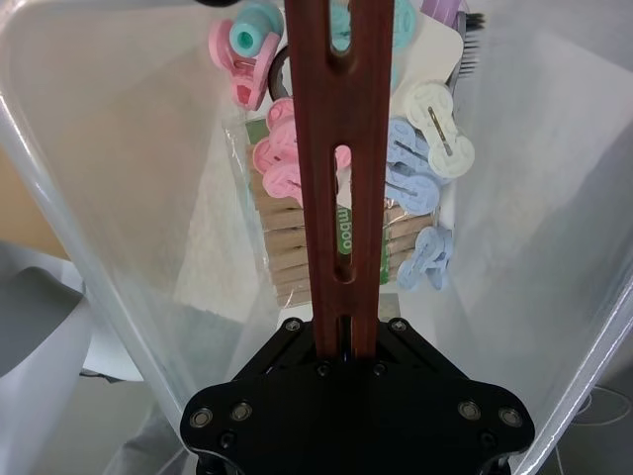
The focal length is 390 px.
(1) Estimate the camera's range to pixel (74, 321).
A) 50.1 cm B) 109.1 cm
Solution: A
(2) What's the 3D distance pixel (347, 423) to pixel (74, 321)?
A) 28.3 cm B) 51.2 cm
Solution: B
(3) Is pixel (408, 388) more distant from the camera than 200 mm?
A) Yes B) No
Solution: B
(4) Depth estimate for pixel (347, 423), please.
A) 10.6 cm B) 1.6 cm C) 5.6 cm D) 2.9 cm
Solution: A
